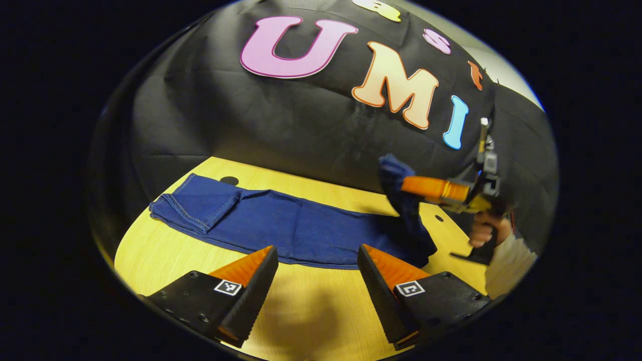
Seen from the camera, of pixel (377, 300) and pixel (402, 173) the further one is pixel (402, 173).
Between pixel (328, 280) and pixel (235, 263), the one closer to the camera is pixel (235, 263).
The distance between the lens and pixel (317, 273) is 0.252 metres.
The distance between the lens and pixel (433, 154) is 0.552 metres.
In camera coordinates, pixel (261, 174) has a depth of 0.492 metres.
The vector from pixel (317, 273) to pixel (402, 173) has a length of 0.259 metres.
